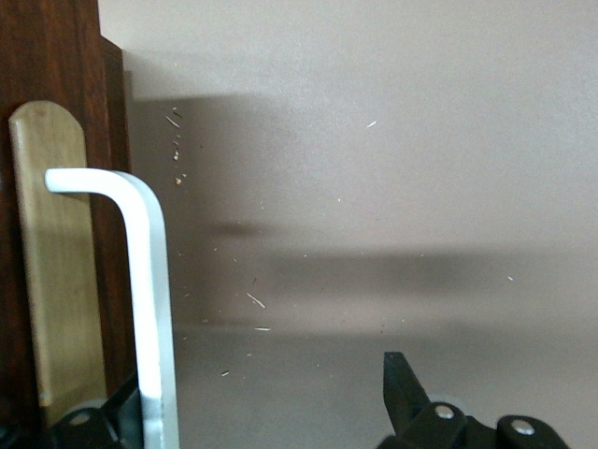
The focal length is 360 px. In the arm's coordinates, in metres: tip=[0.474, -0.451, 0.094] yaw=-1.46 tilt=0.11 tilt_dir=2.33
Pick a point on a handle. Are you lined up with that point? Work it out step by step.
Handle: at (150, 310)
Going straight down, the gripper lands at: (300, 290)
Gap right in the picture ≈ -0.032 m
Gap up in the picture ≈ 0.045 m, after correcting for the viewing angle (in raw pixels, the point is below the landing spot)
Picture right, in the arm's axes = (cos(yaw), sin(yaw)) = (cos(-1.46), sin(-1.46)) = (0.111, -0.994)
Picture up, in the arm's axes = (-sin(yaw), cos(yaw)) = (0.994, 0.111)
Move = gap right × picture right + gap up × picture up = -0.032 × (0.111, -0.994) + 0.045 × (0.994, 0.111) = (0.041, 0.037) m
Goal = tip + move = (0.474, -0.451) + (0.041, 0.037) = (0.515, -0.414) m
Length of the move = √(0.041² + 0.037²) = 0.055 m
Lined up (within 0.02 m)? 0.055 ≥ 0.02, so no
